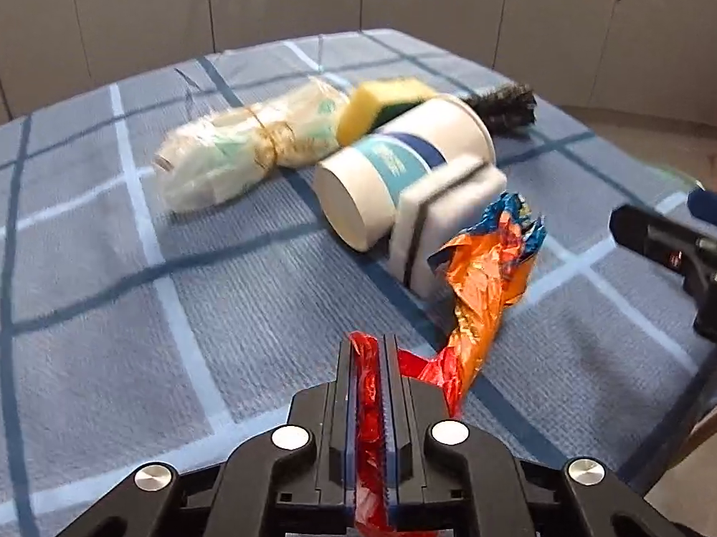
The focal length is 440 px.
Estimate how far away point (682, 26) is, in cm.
115.5
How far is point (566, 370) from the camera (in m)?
0.189
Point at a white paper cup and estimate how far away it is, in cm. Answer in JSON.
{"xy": [359, 185], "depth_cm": 21.5}
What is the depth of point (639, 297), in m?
0.222
